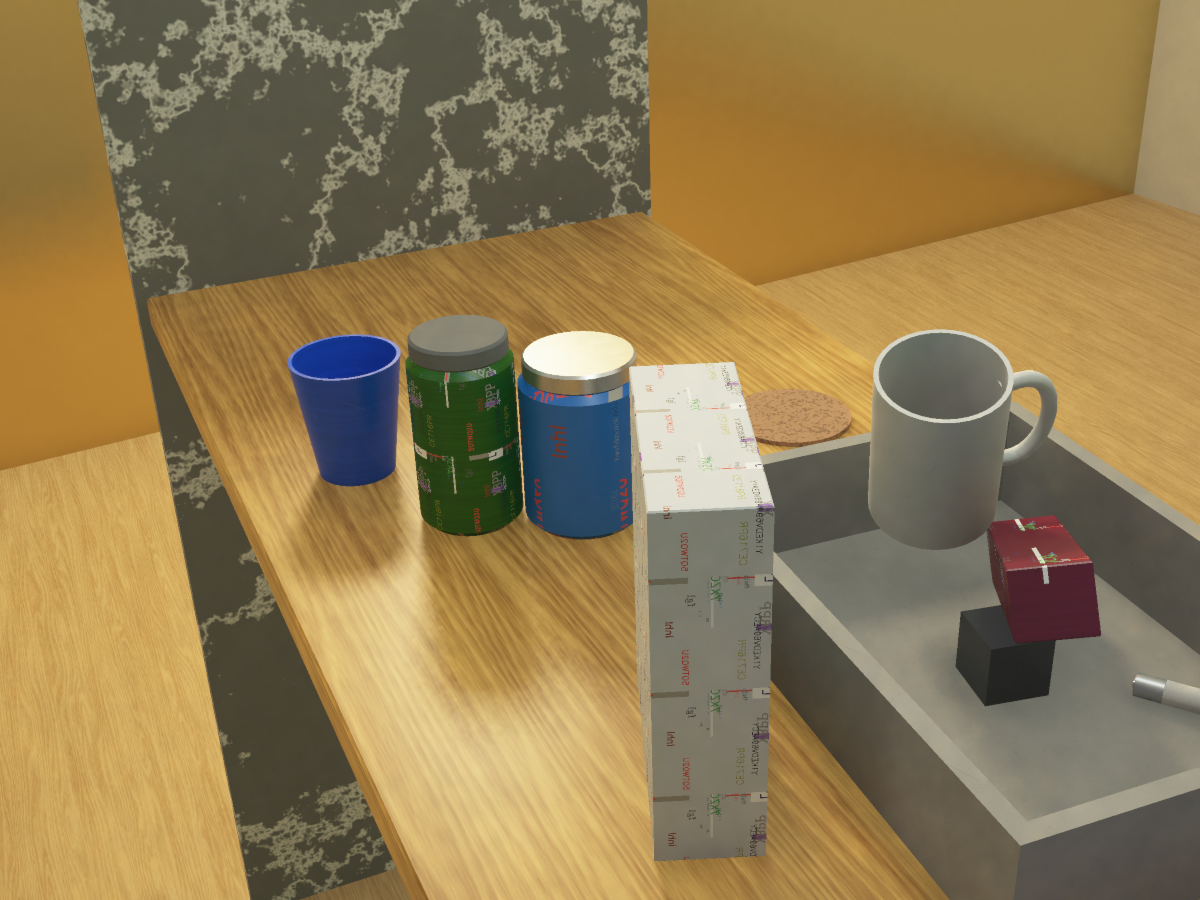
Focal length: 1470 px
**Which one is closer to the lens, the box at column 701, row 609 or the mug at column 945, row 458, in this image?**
box

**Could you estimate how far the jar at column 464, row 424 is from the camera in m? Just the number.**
1.01

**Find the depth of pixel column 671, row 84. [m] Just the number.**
3.39

